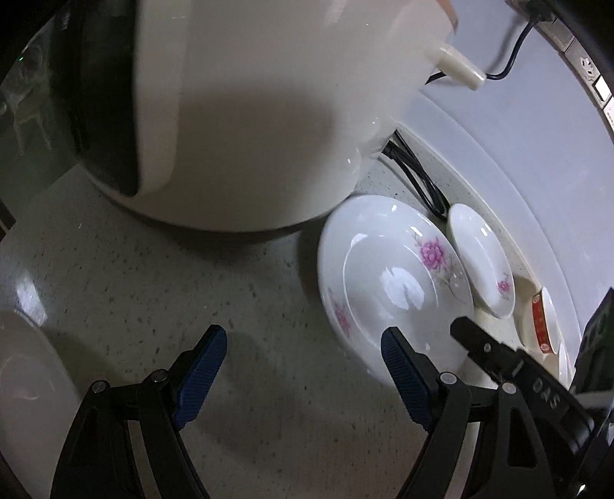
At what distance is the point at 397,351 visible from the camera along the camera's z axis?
91mm

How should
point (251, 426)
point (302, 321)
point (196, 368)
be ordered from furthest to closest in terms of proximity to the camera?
point (302, 321) > point (251, 426) > point (196, 368)

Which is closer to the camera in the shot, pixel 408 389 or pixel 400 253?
pixel 408 389

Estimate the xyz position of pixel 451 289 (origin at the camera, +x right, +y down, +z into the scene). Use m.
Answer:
(0.146, 0.027, 0.200)

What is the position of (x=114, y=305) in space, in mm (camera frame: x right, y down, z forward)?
(-122, 28, 114)

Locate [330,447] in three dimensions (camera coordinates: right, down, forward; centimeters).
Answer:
(1.7, 12.2, 12.0)

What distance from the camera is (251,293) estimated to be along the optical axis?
0.503 feet

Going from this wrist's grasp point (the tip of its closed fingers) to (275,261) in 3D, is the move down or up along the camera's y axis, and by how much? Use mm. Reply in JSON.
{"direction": "up", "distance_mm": 35}

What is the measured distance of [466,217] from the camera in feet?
0.94

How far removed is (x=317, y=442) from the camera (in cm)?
12.0

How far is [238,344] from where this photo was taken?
13.6cm

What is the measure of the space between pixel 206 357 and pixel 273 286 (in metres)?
0.08

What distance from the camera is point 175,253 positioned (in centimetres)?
14.5

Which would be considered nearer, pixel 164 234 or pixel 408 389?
pixel 408 389

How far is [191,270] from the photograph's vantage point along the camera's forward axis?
0.476 ft

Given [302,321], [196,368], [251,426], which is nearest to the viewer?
[196,368]

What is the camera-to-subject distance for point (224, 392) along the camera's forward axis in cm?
11.9

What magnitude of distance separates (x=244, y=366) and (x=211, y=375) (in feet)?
0.14

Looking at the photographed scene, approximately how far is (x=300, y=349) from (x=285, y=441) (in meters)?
0.06

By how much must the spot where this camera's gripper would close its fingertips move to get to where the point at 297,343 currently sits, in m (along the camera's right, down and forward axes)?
(-0.005, 0.019, 0.019)

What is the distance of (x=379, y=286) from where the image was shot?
0.597ft

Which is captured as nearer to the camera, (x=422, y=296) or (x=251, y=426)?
(x=251, y=426)

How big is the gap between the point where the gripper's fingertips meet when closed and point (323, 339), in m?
0.04

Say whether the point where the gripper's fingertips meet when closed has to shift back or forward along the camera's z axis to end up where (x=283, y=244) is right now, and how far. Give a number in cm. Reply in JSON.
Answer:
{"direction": "forward", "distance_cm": 5.0}

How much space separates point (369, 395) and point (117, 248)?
21.2 centimetres

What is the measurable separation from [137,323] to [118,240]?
64 mm

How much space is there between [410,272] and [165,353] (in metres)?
0.20
